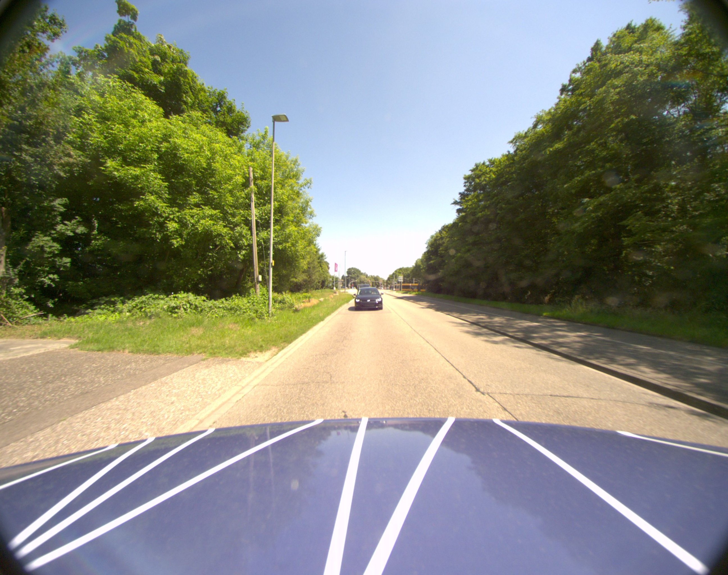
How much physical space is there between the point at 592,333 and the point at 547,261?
27.5 feet

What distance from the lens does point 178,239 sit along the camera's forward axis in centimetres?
949

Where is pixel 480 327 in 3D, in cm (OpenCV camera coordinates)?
(492, 159, 1088)

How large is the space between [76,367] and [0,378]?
80 cm

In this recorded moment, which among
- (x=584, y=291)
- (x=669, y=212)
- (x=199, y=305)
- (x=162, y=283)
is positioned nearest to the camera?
(x=199, y=305)

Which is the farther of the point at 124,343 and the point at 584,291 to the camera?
the point at 584,291

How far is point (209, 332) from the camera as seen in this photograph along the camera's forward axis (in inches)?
285

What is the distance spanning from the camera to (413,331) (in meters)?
9.43

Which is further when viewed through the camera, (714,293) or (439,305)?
(439,305)

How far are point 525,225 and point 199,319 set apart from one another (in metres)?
22.3

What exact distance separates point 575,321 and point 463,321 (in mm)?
4595

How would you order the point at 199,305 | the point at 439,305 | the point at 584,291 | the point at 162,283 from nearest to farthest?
the point at 199,305 < the point at 162,283 < the point at 584,291 < the point at 439,305

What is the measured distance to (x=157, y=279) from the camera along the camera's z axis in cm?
1169

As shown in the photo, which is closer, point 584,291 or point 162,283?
point 162,283

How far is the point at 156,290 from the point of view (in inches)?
388

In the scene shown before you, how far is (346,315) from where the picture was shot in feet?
47.0

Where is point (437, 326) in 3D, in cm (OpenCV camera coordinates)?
(314, 157, 1118)

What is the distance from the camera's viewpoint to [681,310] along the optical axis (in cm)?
1114

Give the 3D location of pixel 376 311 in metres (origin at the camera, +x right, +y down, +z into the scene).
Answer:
(0.72, 1.40, 16.76)

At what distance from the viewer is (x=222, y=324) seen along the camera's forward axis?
8014 mm

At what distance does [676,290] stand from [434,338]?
1288 cm

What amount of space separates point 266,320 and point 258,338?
8.16 feet

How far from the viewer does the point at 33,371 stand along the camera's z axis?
4375mm
